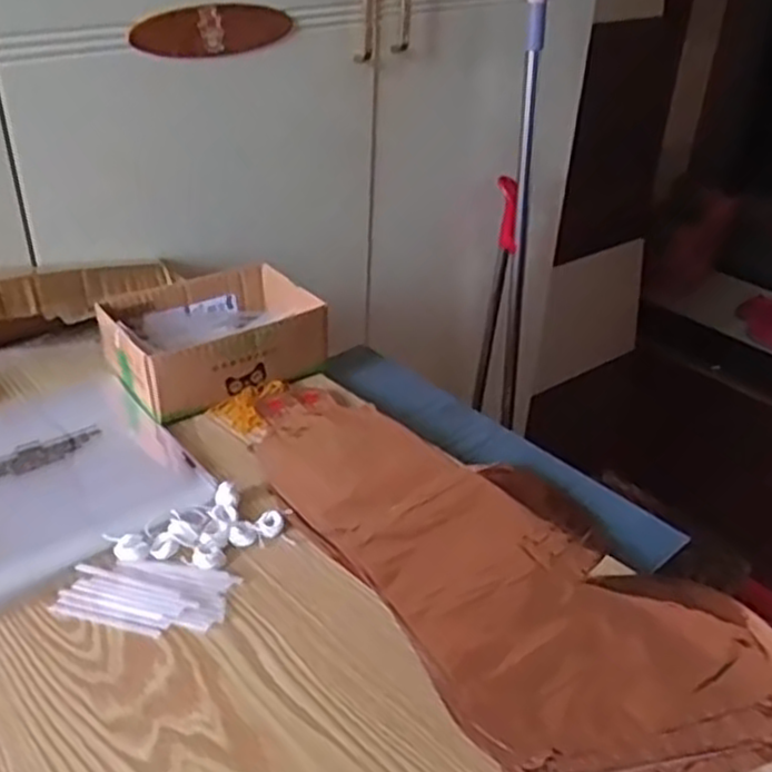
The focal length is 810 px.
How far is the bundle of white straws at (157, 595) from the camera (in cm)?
54.4
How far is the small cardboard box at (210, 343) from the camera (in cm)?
77.2
